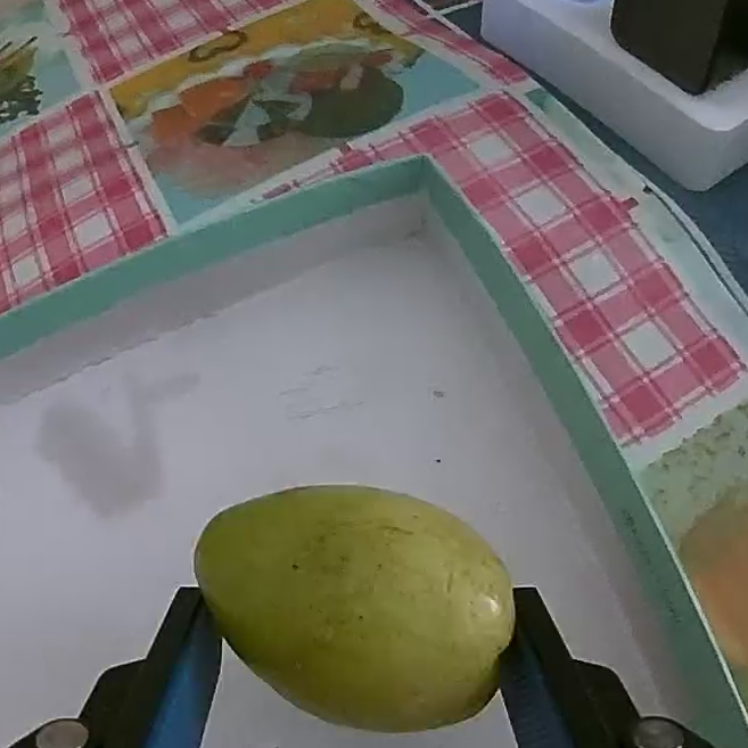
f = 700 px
gripper aperture needed for the green fruit near column 363, row 601?
[A] 13 inches [B] 6 inches [C] 3 inches [D] 2 inches
[D] 2 inches

Estimate depth: the green fruit near column 363, row 601.
[A] 13 inches [B] 3 inches [C] 7 inches [D] 27 inches
[B] 3 inches

How far apart are the white charger near column 547, row 10 and the green fruit near column 363, row 601 in real space, point to point?
[A] 30 inches [B] 57 inches [C] 16 inches [D] 9 inches
[D] 9 inches

